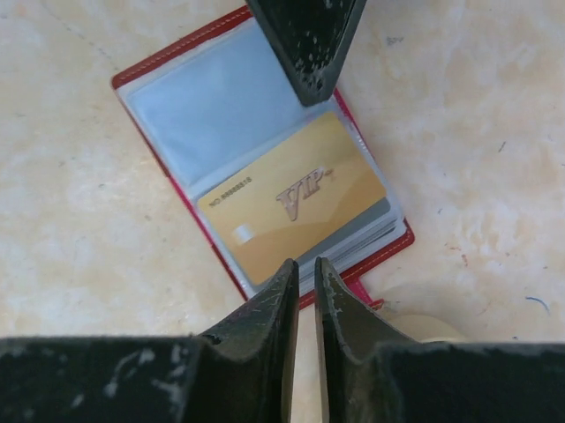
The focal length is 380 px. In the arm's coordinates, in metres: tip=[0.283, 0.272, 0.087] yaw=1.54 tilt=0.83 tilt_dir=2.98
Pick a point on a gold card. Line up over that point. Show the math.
Gold card: pixel (310, 185)
Going straight down, the gripper lands at: (295, 248)
Offset right in the image ~ 0.008 m
Offset up in the image ~ 0.033 m
Image right, in the arm's axes = (cos(yaw), sin(yaw)) = (cos(1.54), sin(1.54)) = (0.031, 1.000)
Image up, in the arm's axes = (-sin(yaw), cos(yaw)) = (-1.000, 0.031)
Move = offset right * image right + offset up * image up = 0.008 * (0.031, 1.000) + 0.033 * (-1.000, 0.031) = (-0.033, 0.009) m
New position = tip + move = (0.283, 0.272) + (-0.033, 0.009) = (0.250, 0.281) m
Distance to move = sqrt((-0.033)**2 + 0.009**2) = 0.034 m
Already lined up (within 0.02 m)? 0.034 >= 0.02, so no
